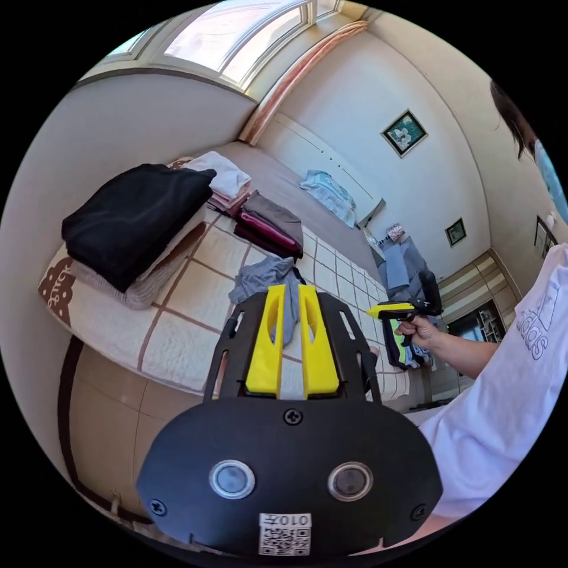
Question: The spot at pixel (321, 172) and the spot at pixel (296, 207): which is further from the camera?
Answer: The spot at pixel (321, 172)

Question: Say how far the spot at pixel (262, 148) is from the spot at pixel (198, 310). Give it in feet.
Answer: 5.8 feet

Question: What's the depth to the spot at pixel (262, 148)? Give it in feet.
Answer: 4.4 feet

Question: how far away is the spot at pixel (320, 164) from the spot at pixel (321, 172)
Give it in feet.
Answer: 0.3 feet

